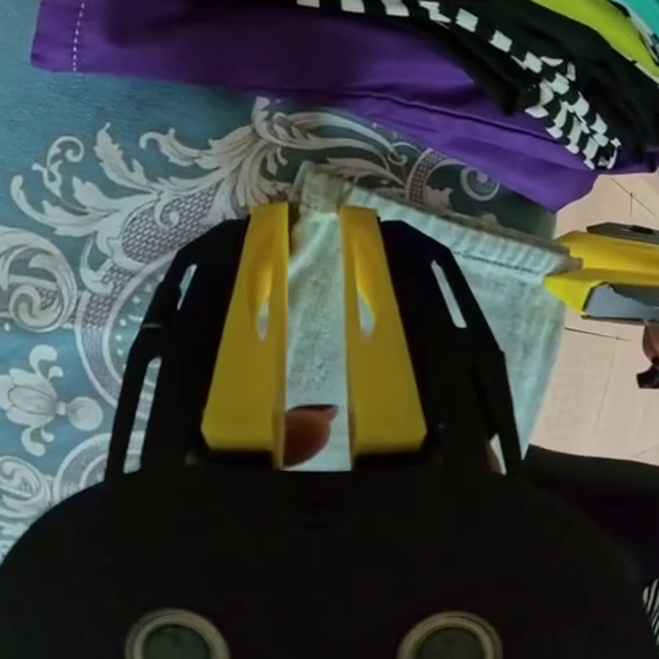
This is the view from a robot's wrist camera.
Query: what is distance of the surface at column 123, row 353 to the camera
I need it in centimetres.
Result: 27.3 centimetres
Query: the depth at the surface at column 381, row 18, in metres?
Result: 0.198 metres
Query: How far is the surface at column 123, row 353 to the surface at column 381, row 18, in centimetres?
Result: 31.8 centimetres
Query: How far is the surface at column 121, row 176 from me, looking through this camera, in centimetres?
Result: 24.0 centimetres
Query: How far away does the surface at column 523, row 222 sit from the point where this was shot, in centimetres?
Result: 38.3 centimetres
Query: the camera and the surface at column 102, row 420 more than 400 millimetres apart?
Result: No
